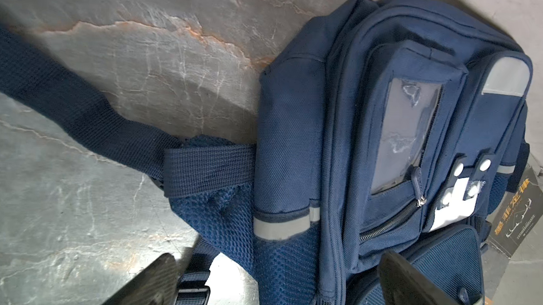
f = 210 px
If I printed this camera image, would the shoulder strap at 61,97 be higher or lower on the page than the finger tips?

higher

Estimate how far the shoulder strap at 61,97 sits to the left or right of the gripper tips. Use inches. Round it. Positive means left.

+4

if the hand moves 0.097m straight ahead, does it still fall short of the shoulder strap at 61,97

no

